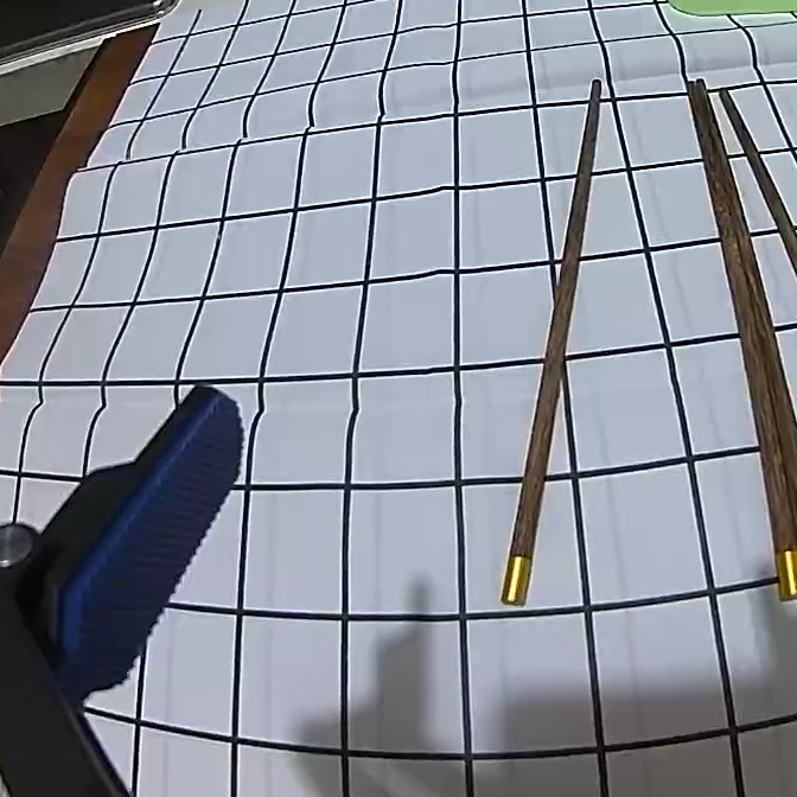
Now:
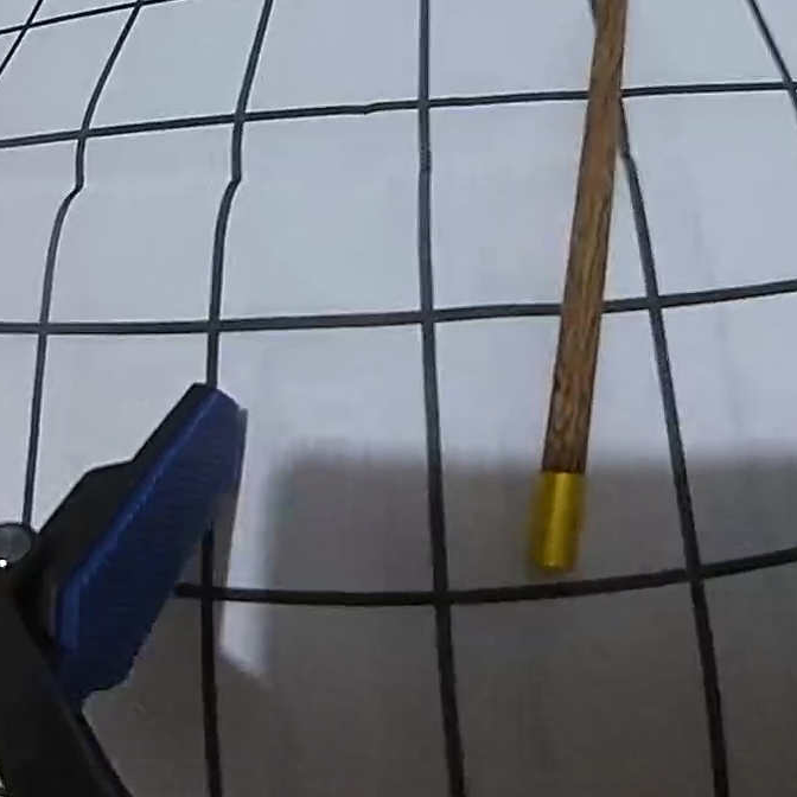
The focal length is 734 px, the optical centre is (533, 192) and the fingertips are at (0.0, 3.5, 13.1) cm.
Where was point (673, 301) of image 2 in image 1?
[585, 474]
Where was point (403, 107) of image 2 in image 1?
[446, 370]
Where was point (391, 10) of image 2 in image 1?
[437, 306]
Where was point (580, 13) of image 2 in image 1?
[547, 304]
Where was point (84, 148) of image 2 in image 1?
[262, 389]
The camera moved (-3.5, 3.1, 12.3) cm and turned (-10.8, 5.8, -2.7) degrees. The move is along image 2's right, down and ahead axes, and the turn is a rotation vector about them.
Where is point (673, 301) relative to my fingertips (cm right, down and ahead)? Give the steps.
In image 1: (585, 474)
Lens distortion: small
With the camera's turn undone = (585, 474) rotated by (10.8, -5.8, 2.7) degrees = (500, 324)
Parallax in x = 500 − 673 = -173 px
Pixels from centre = 500 − 533 = -33 px
Depth = (focal length × move right − pixels from centre × move ahead) ÷ parallax = (734 × (-3.5) − (-33) × 12.3) ÷ (-173) = (-2569 − (-405.9)) ÷ (-173) = -2163.1 ÷ (-173) = 12.5 cm
Right of the camera = (x − centre x) × depth ÷ focal length = (673 − 533) × 12.5 ÷ 734 = 2.4 cm
Down from the camera = (y − centre y) × depth ÷ focal length = (301 − 192) × 12.5 ÷ 734 = 1.9 cm
From the fingertips = (right, down, depth) − fingertips = (2.4, 1.9, 12.5) − (0.0, 3.5, 13.1) = (2.4, -1.6, -0.6) cm
Would the fingertips close on that exact spot? maybe
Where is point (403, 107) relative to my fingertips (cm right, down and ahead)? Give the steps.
In image 1: (446, 370)
Lens distortion: too large to triangulate
Estimated depth ≈ 14.9 cm
Right of the camera = (x − centre x) × depth ÷ focal length = (403 − 533) × 14.9 ÷ 734 = -2.6 cm
Down from the camera = (y − centre y) × depth ÷ focal length = (107 − 192) × 14.9 ÷ 734 = -1.7 cm
From the fingertips = (right, down, depth) − fingertips = (-2.6, -1.7, 14.9) − (0.0, 3.5, 13.1) = (-2.6, -5.2, 1.8) cm
Would the fingertips close on that exact spot? no
